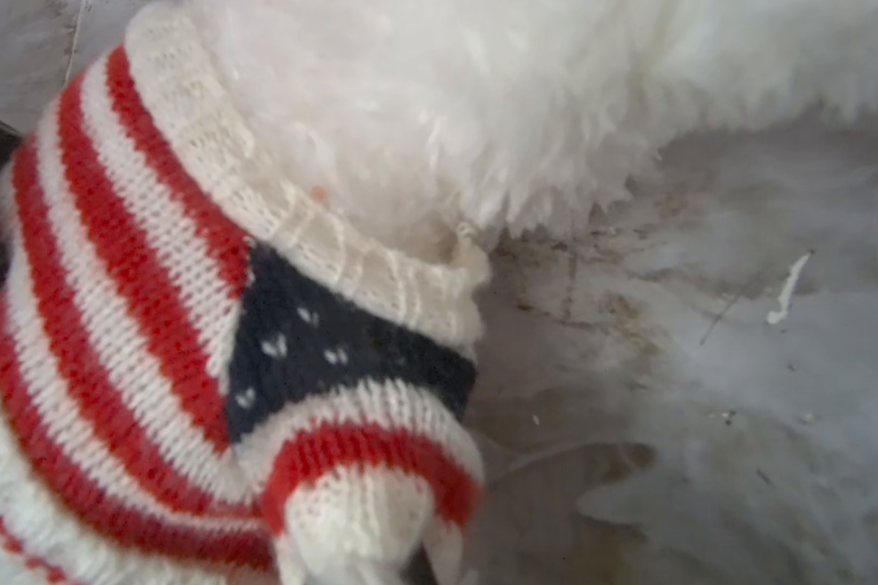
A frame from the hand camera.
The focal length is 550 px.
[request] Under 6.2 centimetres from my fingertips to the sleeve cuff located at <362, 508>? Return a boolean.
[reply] True
